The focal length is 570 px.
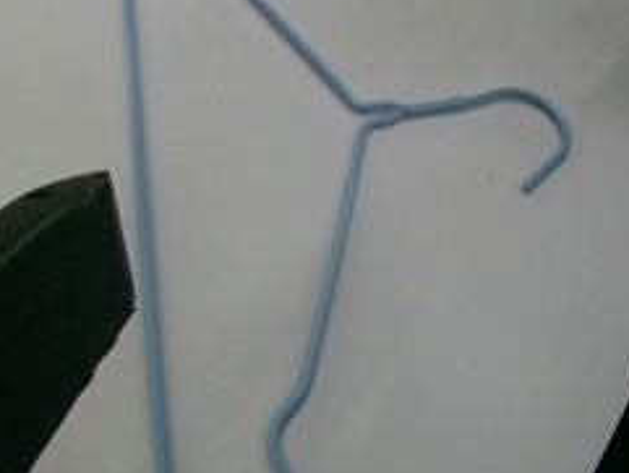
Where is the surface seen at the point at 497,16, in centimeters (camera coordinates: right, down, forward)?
(10.2, -12.3, 31.2)

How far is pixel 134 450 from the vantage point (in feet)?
0.61

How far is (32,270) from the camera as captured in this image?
72 mm

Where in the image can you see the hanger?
[384,108]

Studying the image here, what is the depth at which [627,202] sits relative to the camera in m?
0.25

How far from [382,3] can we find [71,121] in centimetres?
17.1

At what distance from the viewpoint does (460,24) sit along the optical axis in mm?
307

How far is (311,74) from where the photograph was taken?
0.28 metres

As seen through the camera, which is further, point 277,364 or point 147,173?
point 147,173

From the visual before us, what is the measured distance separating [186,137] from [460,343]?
14.7 centimetres

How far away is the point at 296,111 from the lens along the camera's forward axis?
268 mm

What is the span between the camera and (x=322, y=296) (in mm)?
218

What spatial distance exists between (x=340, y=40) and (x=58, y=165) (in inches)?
5.82

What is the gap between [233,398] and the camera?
0.647 feet

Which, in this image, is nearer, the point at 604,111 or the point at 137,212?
the point at 137,212

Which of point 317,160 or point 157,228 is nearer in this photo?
point 157,228

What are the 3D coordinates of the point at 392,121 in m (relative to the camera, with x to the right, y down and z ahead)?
(0.037, -0.054, 0.267)

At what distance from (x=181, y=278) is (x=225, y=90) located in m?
0.10
